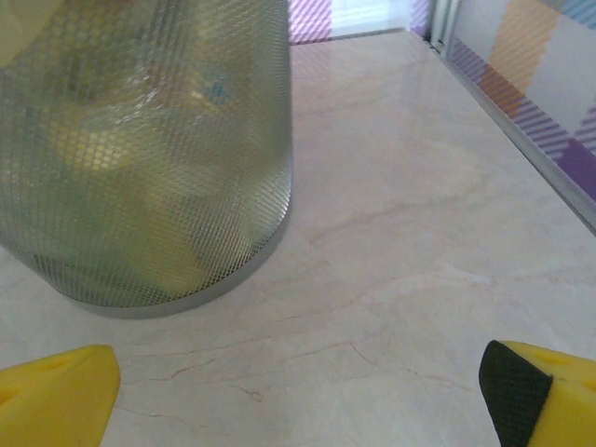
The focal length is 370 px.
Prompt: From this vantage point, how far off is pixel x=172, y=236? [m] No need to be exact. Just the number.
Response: 0.20

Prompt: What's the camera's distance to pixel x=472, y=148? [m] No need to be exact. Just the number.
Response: 0.35

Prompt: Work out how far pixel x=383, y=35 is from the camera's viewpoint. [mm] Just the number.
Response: 534

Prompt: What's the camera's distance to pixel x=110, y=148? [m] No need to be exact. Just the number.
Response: 0.15

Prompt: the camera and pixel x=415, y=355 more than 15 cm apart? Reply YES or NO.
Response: YES

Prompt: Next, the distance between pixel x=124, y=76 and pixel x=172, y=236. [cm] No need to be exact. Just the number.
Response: 9

